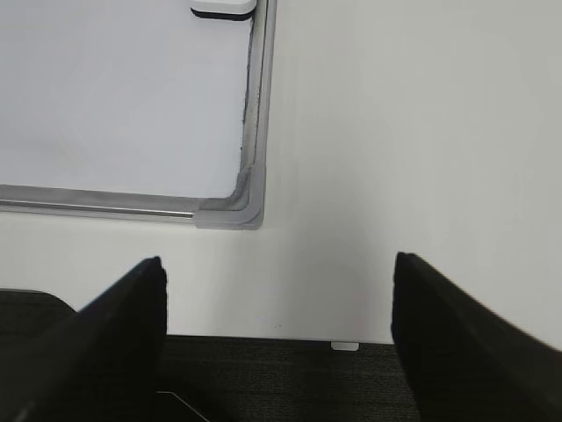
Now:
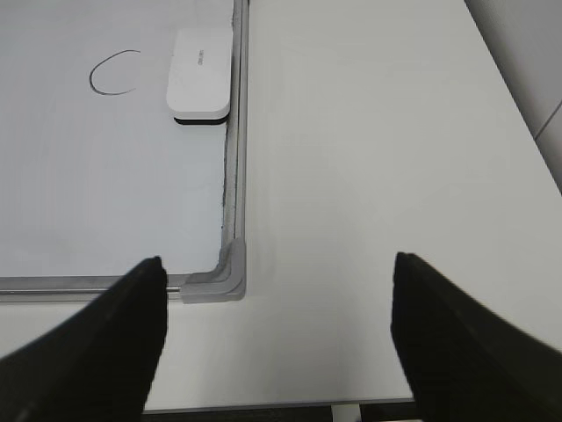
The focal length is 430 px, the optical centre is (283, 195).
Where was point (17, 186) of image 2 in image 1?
[13, 80]
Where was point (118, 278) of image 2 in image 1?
[127, 196]
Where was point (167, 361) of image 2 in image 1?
[177, 287]
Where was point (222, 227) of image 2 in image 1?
[241, 148]
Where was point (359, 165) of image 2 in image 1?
[402, 85]
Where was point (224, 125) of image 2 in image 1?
[248, 22]
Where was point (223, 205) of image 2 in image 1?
[243, 122]
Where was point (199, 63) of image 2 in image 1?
out of view
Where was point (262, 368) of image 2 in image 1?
[275, 303]
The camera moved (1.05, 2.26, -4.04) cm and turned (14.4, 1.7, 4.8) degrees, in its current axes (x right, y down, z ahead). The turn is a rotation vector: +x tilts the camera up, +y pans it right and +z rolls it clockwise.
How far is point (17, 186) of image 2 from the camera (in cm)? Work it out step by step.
Same point in image 1: (13, 80)
Lens distortion: small
Corrected for the turn = (13, 80) rotated by (-14.4, -1.7, -4.8) degrees = (-1, 213)
Disparity in y = 213 - 186 = 27 px
Pixels from centre = 213 - 195 = 18 px
Depth = (focal length · move down - pixels from centre · move ahead) / disparity = (430 · 2.26 - 18 · (-4.04)) / 27 = (971.8 - (-72.72)) / 27 = 1044.52 / 27 = 38.7 cm
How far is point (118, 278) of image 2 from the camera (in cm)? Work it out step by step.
Same point in image 1: (127, 196)
Lens distortion: small
Corrected for the turn = (127, 196) rotated by (-14.4, -1.7, -4.8) degrees = (112, 322)
Disparity in y = 322 - 278 = 44 px
Pixels from centre = 322 - 195 = 127 px
Depth = (focal length · move down - pixels from centre · move ahead) / disparity = (430 · 2.26 - 127 · (-4.04)) / 44 = (971.8 - (-513.08)) / 44 = 1484.88 / 44 = 33.7 cm
